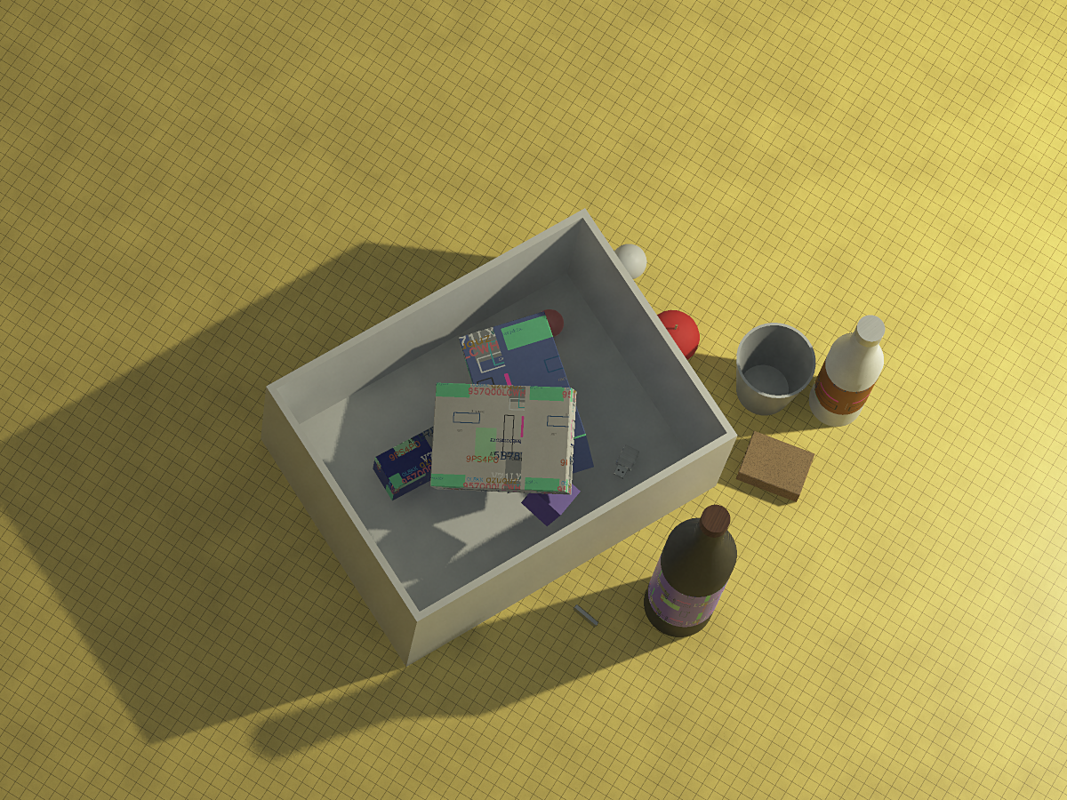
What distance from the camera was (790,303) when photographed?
470.0cm

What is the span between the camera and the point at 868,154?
4770 mm

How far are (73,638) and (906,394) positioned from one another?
3.142ft

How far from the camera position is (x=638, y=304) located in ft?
14.786

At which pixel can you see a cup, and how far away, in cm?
(773, 367), 466.8 cm

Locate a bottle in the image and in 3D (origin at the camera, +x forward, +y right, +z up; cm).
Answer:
[691,573], at (437.1, 16.3, -18.0)

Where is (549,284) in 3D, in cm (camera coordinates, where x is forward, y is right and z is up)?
(467.7, 1.8, 12.9)

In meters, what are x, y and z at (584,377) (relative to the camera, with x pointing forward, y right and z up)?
(4.644, 0.056, 0.025)

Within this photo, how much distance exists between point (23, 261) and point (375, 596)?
1.820 ft

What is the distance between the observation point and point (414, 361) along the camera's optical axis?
15.196 feet

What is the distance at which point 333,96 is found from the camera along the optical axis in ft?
15.523

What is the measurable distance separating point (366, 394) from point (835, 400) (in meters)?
0.511

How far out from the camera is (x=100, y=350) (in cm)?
460.5

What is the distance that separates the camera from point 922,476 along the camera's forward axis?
4.646 metres

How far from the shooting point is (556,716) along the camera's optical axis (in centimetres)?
451.5

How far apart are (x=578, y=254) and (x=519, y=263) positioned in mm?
94
